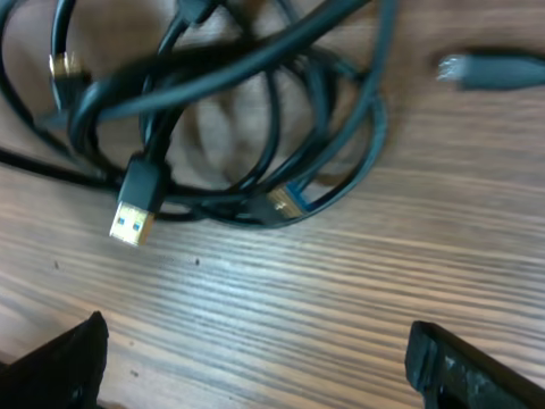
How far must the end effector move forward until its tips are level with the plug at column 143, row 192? 4.4 cm
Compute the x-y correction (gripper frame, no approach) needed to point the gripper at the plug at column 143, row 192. 4.1 cm left, 2.2 cm up
